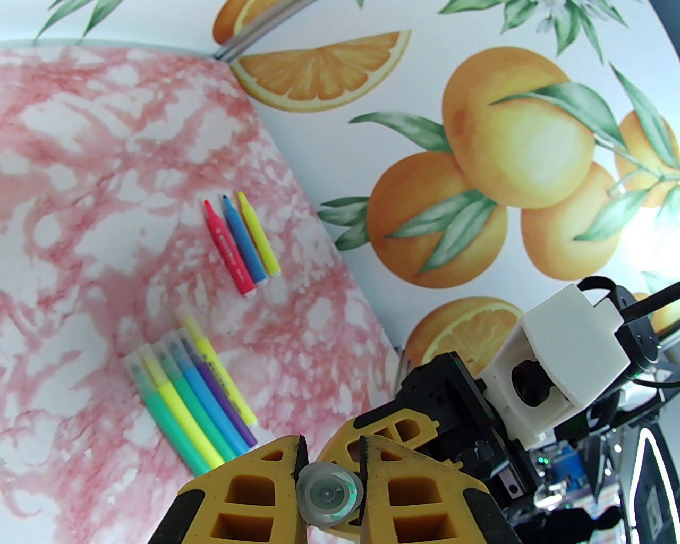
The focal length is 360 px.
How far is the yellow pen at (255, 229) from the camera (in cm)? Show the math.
True size ≈ 11.9 cm
Opposite edges: (239, 192), (276, 275)
Size in the image = √((276 − 239)² + (275 − 192)²) = 91 px
Distance = focal length × true size / size in the image = 360 × 11.9 / 91 = 47.1 cm
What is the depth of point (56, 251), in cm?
21.3
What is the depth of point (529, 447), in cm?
14.3
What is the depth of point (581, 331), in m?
0.096
